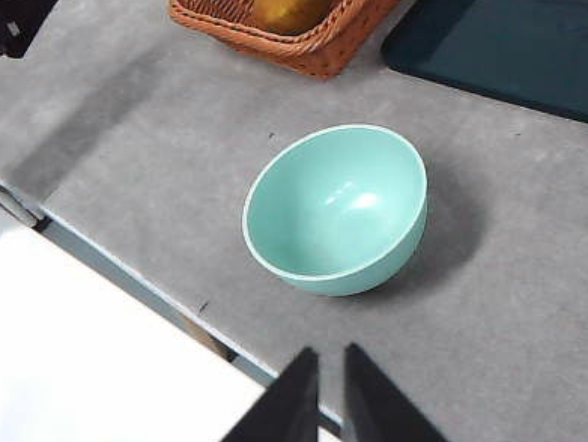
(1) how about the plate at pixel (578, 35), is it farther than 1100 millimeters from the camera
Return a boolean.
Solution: false
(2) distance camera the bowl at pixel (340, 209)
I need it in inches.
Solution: around 18.2 inches
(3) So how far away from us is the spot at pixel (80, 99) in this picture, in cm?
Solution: around 68.3 centimeters
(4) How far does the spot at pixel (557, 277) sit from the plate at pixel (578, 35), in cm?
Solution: around 20.2 centimeters
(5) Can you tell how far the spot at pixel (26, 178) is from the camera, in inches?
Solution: around 25.1 inches
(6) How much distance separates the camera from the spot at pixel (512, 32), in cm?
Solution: around 51.3 centimeters
